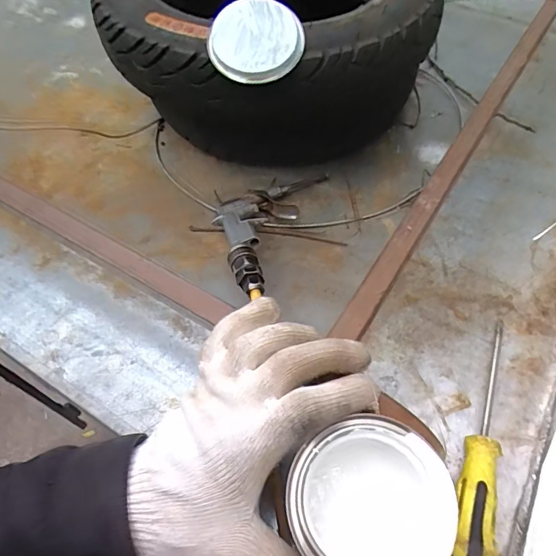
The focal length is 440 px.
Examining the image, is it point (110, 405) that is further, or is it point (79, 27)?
point (79, 27)

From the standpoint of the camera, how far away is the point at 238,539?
9.40 inches

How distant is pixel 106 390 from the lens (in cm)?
37.0

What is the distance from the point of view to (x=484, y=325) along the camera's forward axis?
15.35 inches

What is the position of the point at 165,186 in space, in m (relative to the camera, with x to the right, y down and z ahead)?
(-0.126, -0.104, 0.509)

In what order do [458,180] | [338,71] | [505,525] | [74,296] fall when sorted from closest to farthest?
[505,525]
[338,71]
[74,296]
[458,180]

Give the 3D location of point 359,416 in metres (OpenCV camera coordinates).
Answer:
(0.049, 0.083, 0.258)

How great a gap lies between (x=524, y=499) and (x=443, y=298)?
177mm

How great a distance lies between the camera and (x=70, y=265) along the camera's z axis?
0.442 metres

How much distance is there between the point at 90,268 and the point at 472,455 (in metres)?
0.375

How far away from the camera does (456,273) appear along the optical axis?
0.426 m

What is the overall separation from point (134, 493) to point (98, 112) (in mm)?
491

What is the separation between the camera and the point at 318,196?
0.492 m

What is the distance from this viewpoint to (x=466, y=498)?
286mm

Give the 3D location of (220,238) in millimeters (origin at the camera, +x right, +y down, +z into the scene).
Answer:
(-60, -41, 466)

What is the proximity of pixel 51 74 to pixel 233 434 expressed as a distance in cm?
60.7

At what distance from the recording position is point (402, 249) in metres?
0.344

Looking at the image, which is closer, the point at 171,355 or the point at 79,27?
the point at 171,355

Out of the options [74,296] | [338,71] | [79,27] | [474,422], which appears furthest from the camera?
[79,27]

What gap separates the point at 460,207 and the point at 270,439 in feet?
1.134

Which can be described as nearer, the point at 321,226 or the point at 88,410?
the point at 88,410

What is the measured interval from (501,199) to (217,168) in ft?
1.057

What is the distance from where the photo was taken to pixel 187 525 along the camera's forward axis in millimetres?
240
